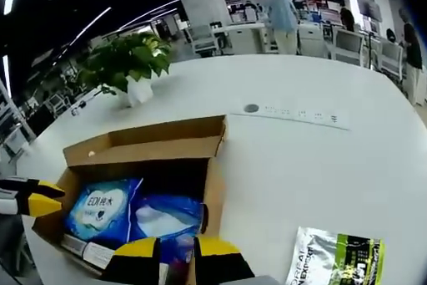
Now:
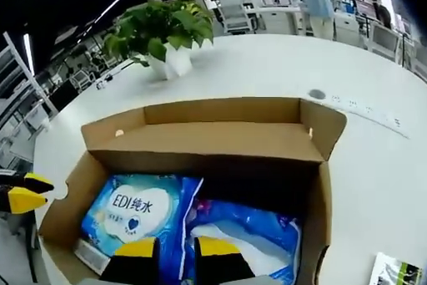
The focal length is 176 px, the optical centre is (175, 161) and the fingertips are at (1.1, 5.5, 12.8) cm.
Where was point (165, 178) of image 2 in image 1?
[121, 181]
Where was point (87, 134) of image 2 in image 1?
[68, 155]
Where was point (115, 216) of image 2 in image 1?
[89, 212]
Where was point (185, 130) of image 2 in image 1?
[137, 149]
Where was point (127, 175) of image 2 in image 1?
[96, 183]
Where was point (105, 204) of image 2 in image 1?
[82, 205]
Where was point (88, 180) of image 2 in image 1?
[69, 189]
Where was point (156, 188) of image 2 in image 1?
[115, 189]
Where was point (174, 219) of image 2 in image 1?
[125, 206]
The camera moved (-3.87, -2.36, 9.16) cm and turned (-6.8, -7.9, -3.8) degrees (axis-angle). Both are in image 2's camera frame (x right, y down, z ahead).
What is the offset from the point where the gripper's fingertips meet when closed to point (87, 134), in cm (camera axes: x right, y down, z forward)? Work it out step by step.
Match in image 1: (68, 155)
Lens distortion: too large to triangulate
Estimated depth ≈ 24.4 cm
Right of the camera ≈ -13.4 cm
Down from the camera ≈ -4.0 cm
Offset = (right, down, depth) - fingertips = (-13.4, -4.0, 24.4) - (1.1, 5.5, 12.8) = (-14.5, -9.5, 11.6) cm
Between the fingers? no
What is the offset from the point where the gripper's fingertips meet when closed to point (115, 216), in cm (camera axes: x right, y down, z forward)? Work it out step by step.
Match in image 1: (89, 212)
Lens distortion: too large to triangulate
Estimated depth ≈ 20.5 cm
Right of the camera ≈ -7.6 cm
Down from the camera ≈ 7.0 cm
Offset = (right, down, depth) - fingertips = (-7.6, 7.0, 20.5) - (1.1, 5.5, 12.8) = (-8.7, 1.5, 7.7) cm
Between the fingers? no
